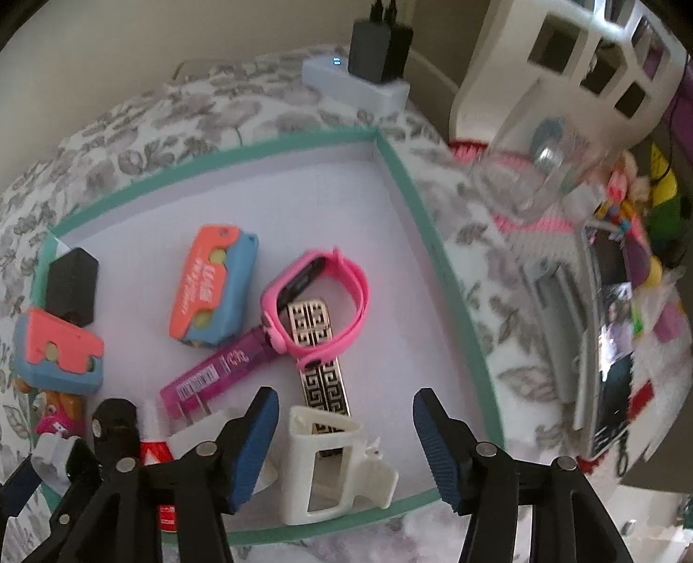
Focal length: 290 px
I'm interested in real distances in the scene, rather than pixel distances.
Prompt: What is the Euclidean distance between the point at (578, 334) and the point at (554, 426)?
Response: 6.8 centimetres.

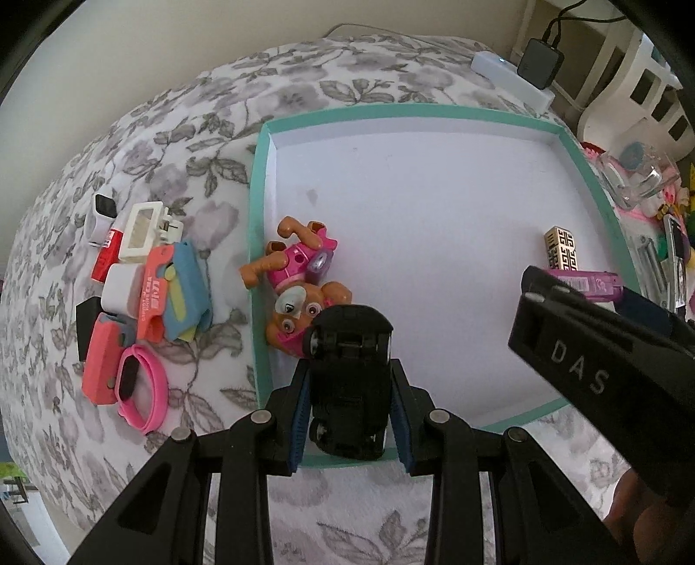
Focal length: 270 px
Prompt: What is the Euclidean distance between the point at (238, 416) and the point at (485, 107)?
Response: 36.5 centimetres.

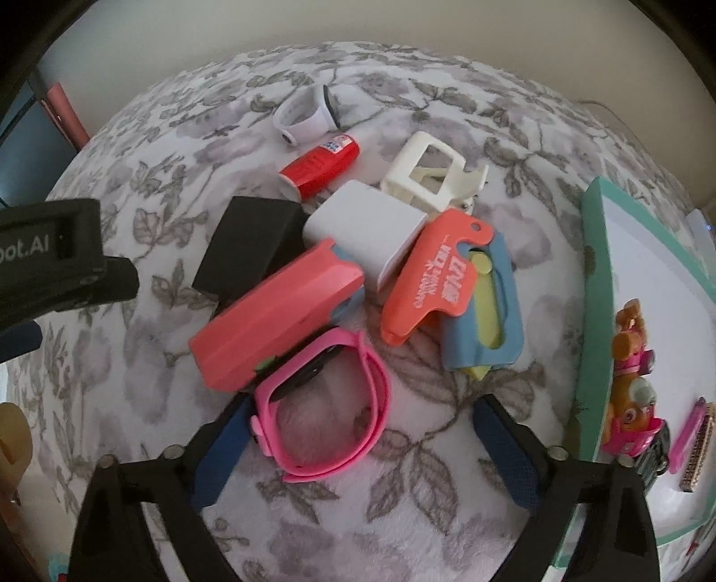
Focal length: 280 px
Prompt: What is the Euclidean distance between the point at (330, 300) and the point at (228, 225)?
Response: 6.7 centimetres.

